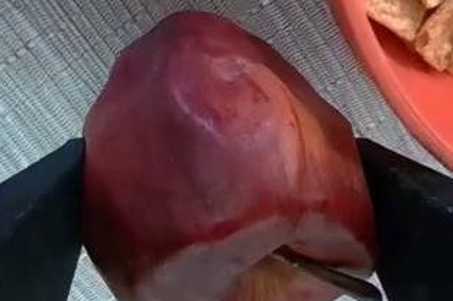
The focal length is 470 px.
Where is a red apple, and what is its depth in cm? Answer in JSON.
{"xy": [223, 181], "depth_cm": 7.8}
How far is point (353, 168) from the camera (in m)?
0.089
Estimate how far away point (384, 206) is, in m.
0.093
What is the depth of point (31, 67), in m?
0.146
